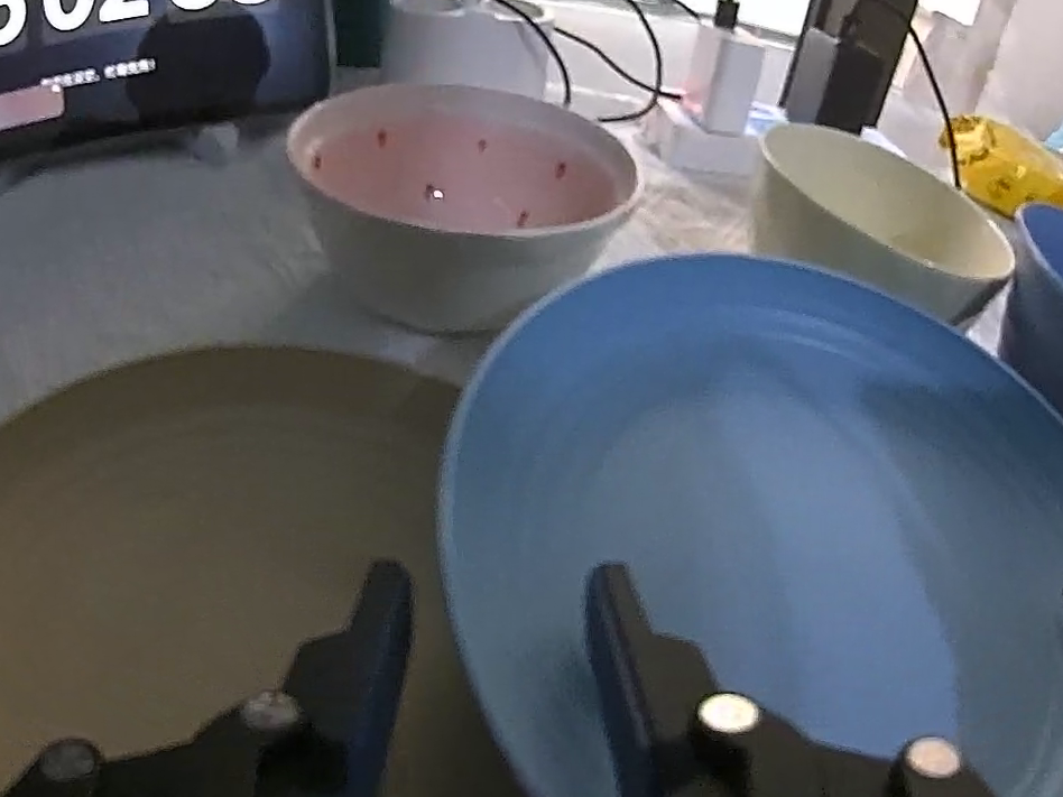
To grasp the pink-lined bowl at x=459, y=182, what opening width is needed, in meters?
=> 0.096 meters
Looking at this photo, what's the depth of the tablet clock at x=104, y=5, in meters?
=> 0.256 meters
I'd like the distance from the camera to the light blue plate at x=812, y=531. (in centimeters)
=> 16.6 centimeters
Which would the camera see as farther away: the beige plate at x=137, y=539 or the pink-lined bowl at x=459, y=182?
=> the pink-lined bowl
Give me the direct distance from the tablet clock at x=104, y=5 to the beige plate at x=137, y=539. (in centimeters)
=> 27.5 centimeters
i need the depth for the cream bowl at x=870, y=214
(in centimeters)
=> 27.6 centimeters
